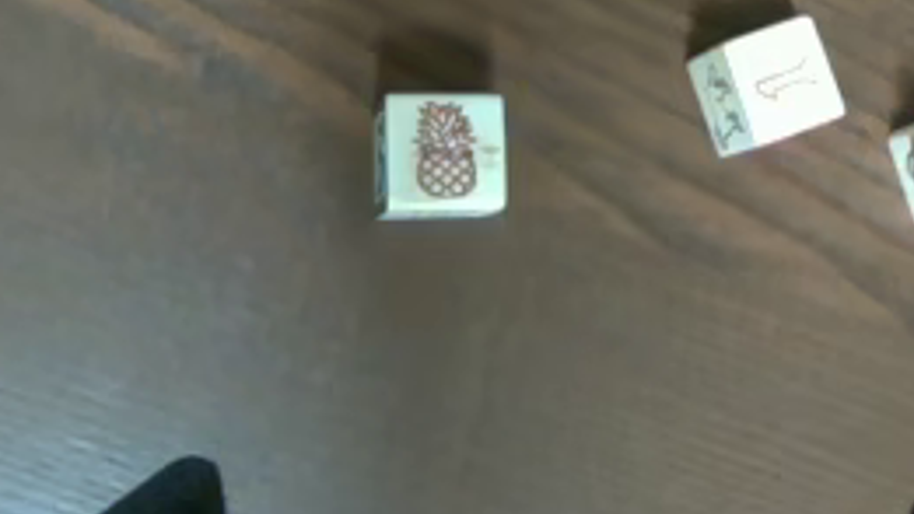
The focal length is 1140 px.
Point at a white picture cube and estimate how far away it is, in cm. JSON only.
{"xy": [761, 82], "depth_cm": 31.5}
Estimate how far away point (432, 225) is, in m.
0.314
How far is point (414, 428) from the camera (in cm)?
30.5
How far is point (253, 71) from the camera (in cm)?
30.7
